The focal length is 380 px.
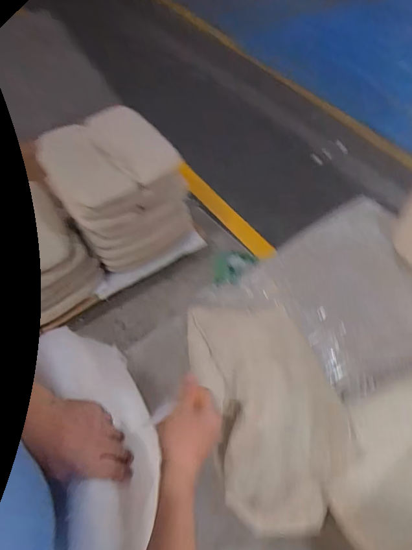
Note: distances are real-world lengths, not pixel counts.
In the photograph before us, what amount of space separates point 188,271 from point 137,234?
332mm

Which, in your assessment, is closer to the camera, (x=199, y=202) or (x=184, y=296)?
(x=184, y=296)

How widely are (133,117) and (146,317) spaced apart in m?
0.851

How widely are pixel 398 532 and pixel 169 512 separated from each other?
0.394 m

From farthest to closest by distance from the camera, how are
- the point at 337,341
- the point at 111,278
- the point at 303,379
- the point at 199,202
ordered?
the point at 199,202
the point at 111,278
the point at 337,341
the point at 303,379

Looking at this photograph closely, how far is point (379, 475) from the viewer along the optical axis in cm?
60.1

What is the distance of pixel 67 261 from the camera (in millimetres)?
1439

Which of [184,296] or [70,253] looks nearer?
[70,253]

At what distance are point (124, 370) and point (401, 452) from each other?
0.492m

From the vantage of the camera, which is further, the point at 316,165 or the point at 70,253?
the point at 316,165

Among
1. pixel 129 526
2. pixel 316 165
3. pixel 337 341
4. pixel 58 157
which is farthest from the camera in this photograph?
pixel 316 165

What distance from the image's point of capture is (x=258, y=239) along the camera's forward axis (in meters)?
2.010

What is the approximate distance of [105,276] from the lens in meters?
1.584

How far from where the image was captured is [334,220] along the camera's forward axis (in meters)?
0.985

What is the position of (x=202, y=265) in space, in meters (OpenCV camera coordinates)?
(-0.017, -0.045, 1.794)

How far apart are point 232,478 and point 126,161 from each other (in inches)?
45.75

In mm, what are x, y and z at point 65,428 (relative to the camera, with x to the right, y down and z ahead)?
(-171, 186, 460)

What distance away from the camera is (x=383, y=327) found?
2.738 ft

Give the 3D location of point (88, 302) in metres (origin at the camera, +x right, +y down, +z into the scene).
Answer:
(-0.480, 0.112, 1.545)

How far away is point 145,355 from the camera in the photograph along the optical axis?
0.746 metres

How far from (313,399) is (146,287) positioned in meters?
1.180

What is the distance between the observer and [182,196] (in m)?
1.616

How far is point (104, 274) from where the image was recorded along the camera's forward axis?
5.181 ft
